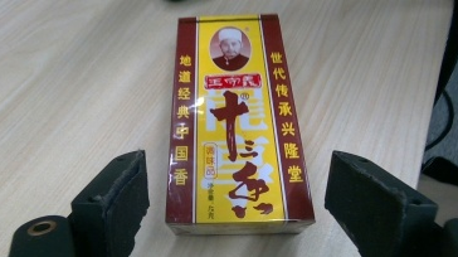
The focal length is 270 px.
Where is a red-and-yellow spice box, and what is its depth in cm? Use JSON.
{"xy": [239, 120], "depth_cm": 12.5}
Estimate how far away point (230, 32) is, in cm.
15.1
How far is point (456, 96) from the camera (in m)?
0.95
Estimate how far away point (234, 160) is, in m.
0.12
